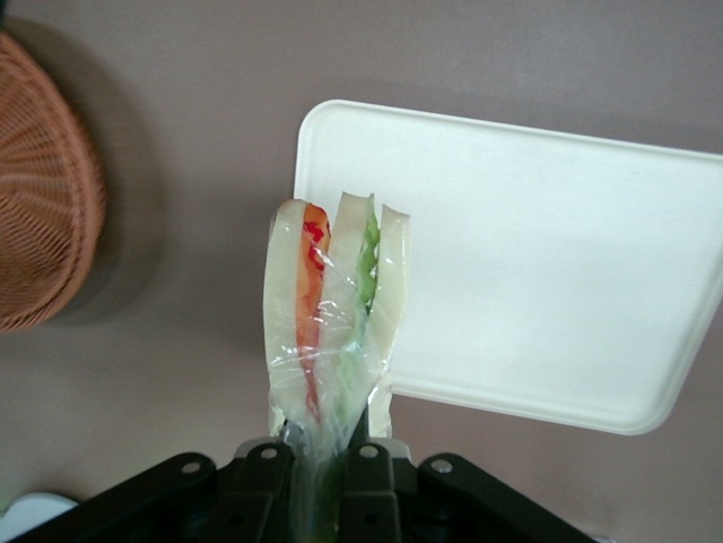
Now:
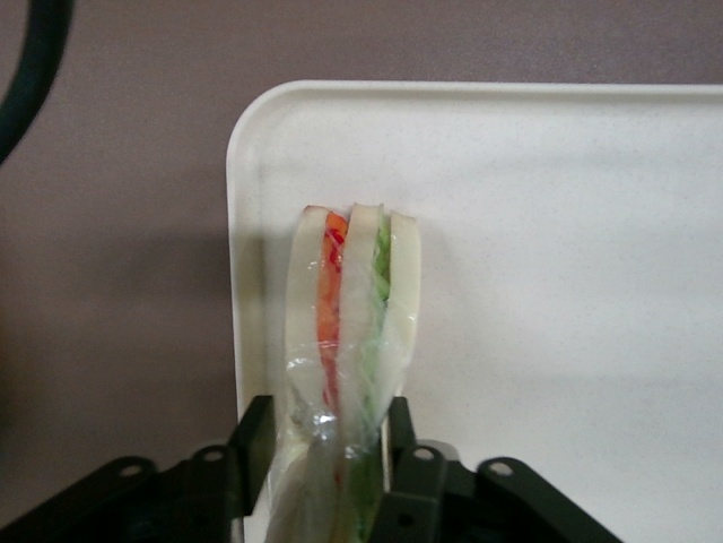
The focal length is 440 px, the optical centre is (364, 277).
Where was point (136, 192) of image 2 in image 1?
[250, 142]
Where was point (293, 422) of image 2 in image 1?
moved
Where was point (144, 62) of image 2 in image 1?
[263, 77]
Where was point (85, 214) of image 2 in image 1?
[222, 149]
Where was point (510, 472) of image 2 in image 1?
on the gripper
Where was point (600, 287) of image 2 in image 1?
[473, 217]
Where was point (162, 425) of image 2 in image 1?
[246, 265]
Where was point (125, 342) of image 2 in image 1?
[233, 218]
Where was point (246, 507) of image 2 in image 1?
on the gripper
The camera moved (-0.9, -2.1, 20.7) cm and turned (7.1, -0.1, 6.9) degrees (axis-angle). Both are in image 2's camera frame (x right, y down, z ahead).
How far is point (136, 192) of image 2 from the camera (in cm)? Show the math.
Same point in image 1: (250, 142)
Lens distortion: small
Corrected for the turn = (250, 142) rotated by (-7.1, 0.1, -6.9) degrees = (242, 214)
Disparity in x = 242 - 136 = 106 px
Pixels from centre = 242 - 364 = -122 px
Depth = (focal length · move right - pixels from centre · move ahead) / disparity = (440 · (-0.9) - (-122) · 20.7) / 106 = (-396 - (-2525.4)) / 106 = 2129.4 / 106 = 20.1 cm
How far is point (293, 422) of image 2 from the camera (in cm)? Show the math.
Same point in image 1: it moved, so can't triangulate
Depth ≈ 14.8 cm
